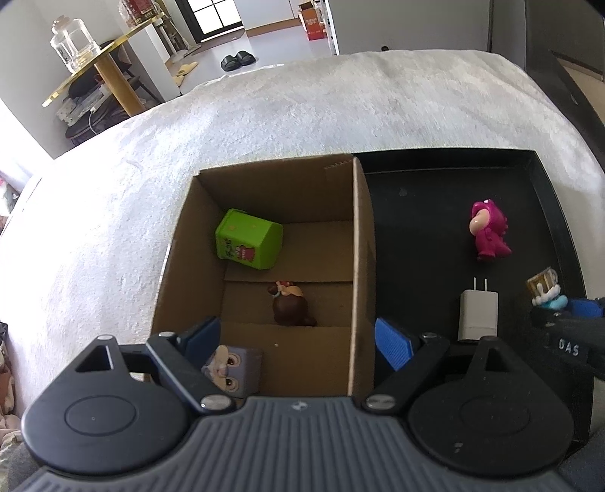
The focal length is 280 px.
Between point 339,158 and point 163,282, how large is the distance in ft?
0.558

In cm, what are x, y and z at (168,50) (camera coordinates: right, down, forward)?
(-135.0, -212.0, 213.5)

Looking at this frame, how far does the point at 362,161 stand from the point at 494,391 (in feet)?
0.934

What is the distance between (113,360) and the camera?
0.071 m

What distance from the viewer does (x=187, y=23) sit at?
6.813 ft

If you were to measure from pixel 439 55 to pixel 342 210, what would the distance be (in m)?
0.499

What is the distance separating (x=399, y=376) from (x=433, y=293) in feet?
0.635

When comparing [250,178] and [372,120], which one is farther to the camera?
[372,120]

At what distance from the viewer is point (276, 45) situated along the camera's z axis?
1712mm

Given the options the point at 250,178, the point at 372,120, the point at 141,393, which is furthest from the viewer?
the point at 372,120

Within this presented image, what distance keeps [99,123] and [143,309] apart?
132.7 centimetres

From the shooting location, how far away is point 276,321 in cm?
25.0

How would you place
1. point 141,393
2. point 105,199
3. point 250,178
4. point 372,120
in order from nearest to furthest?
point 141,393, point 250,178, point 372,120, point 105,199

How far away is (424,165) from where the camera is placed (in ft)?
0.967

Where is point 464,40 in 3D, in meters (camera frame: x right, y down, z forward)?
(0.922, -1.184, 1.014)

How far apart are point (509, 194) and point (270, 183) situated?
27.6 centimetres

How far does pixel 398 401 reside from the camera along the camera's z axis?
0.200 ft

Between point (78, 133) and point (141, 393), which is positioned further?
point (78, 133)

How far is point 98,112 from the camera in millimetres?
1014

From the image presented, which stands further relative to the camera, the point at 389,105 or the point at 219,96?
the point at 219,96

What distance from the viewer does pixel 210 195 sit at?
26.9 centimetres

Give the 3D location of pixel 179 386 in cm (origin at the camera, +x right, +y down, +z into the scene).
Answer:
(-3.2, 3.6, 6.6)

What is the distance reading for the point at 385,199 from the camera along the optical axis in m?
0.297
